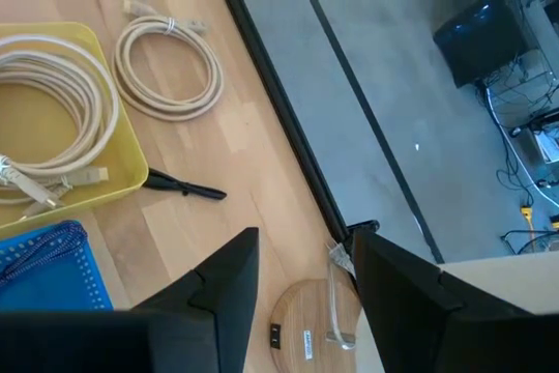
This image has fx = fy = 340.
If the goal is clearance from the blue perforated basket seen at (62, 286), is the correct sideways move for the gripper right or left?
right

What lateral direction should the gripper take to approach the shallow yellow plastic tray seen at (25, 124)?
left

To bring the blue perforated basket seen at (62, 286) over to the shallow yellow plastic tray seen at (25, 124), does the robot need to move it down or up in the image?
up

